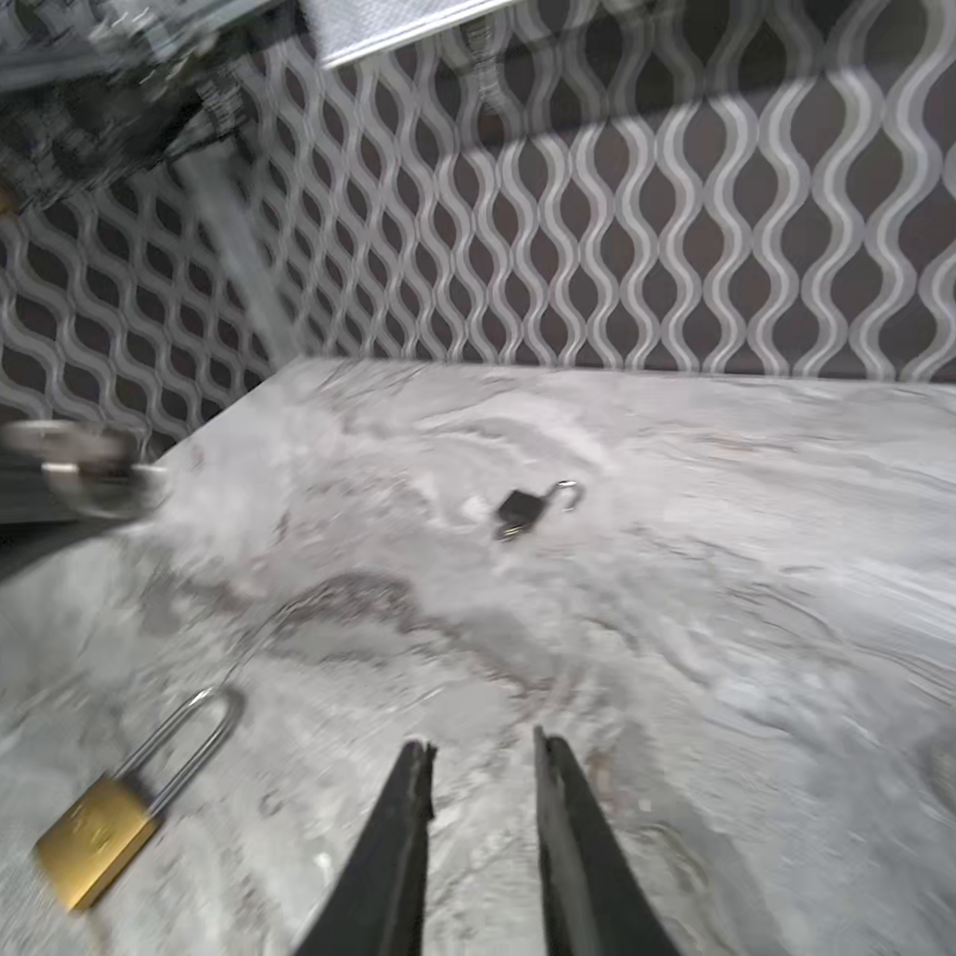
Query: A bar sliding in from the left side of the image would reach which one last, the small black padlock at (519,512) or the brass padlock at (104,828)?
(A) the small black padlock (B) the brass padlock
Result: A
Query: Suppose a caption reads 'the brass padlock at (104,828) appears on the right side of the small black padlock at (519,512)'. Is the caption in error?
(A) no (B) yes
Result: B
